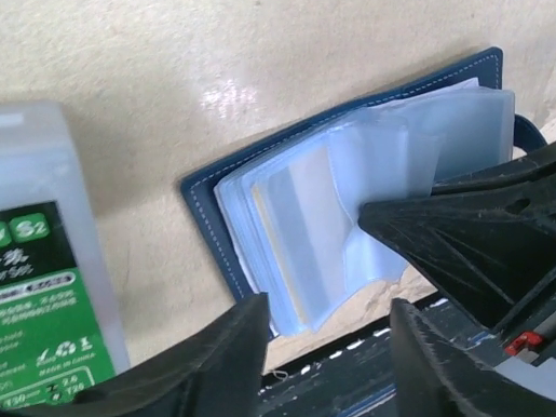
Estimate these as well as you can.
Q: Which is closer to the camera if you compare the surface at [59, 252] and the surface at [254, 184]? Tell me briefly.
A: The closer one is the surface at [59, 252].
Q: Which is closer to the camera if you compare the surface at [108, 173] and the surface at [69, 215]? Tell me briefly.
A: The closer one is the surface at [69, 215].
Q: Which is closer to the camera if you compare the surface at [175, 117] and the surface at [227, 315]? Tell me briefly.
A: The closer one is the surface at [227, 315].
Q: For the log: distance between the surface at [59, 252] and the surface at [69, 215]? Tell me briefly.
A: About 0.011 m.
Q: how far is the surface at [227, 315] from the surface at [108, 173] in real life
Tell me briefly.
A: Somewhere around 0.077 m.
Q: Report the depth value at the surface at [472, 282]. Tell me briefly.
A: Maybe 0.193 m.
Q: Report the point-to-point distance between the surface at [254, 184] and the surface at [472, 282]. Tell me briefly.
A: approx 0.103 m
